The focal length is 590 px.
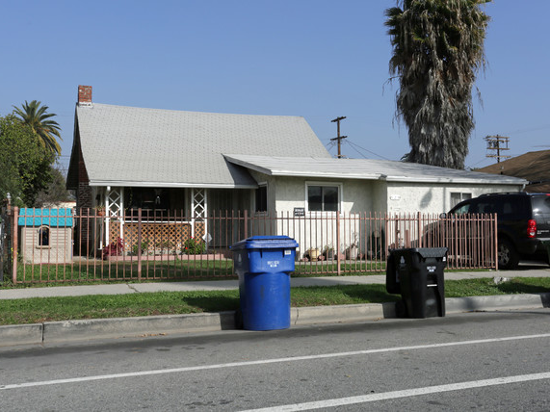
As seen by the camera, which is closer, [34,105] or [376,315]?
[376,315]

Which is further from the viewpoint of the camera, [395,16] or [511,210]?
[395,16]

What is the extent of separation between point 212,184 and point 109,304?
985 cm

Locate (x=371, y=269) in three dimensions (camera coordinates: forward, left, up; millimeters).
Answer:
(13971, -2277, -1492)

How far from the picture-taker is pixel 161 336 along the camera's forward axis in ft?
25.3

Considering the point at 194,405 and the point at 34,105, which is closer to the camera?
the point at 194,405

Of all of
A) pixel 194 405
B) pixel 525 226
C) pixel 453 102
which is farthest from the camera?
pixel 453 102

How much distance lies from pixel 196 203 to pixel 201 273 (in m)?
7.18

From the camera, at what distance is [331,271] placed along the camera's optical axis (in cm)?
1324

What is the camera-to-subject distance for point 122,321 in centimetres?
778

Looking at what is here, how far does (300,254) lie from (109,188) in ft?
19.6

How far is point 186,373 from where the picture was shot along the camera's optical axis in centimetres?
550

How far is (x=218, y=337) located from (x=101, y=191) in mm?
12530

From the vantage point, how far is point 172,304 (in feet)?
28.6

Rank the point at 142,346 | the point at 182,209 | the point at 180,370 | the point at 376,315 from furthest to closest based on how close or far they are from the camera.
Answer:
the point at 182,209, the point at 376,315, the point at 142,346, the point at 180,370

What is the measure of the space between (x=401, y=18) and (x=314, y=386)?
24094 millimetres

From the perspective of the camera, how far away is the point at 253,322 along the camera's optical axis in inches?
312

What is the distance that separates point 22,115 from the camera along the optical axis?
4534 cm

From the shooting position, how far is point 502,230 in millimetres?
14314

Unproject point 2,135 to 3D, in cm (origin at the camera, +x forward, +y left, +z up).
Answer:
(2725, 1243, 323)

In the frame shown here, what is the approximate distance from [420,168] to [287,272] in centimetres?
1301

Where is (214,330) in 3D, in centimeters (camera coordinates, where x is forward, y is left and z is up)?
(811, 83, -170)

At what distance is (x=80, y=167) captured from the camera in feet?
71.5
